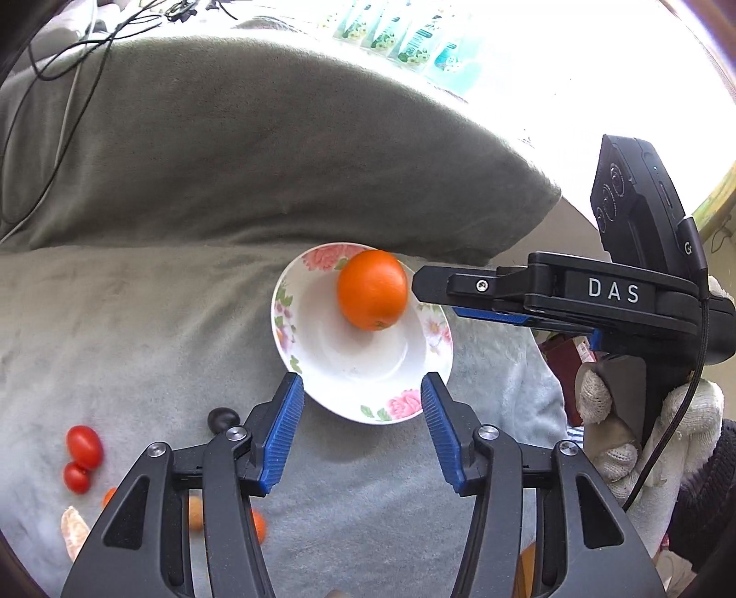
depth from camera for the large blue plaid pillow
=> There isn't a large blue plaid pillow in this view.
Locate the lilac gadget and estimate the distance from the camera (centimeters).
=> I'd need a view that shows the lilac gadget, and this one doesn't.
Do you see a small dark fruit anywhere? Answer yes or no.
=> Yes.
